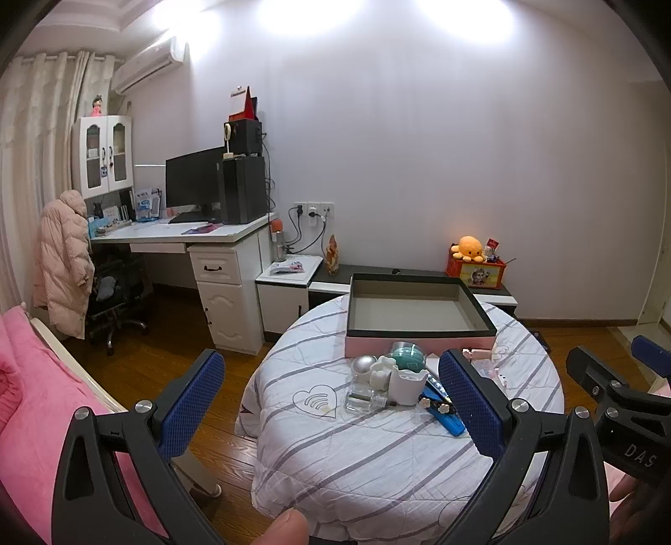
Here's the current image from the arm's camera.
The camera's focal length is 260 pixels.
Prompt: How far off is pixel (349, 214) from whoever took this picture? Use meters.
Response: Approximately 1.513 meters.

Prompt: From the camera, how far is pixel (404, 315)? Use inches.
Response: Around 21.3 inches.

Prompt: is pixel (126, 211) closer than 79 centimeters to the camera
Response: no

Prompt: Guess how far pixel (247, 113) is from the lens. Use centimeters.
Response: Close to 115.3 centimeters.

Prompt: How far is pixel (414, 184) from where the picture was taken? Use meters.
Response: 1.368 meters, roughly.

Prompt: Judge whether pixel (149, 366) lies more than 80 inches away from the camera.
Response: no

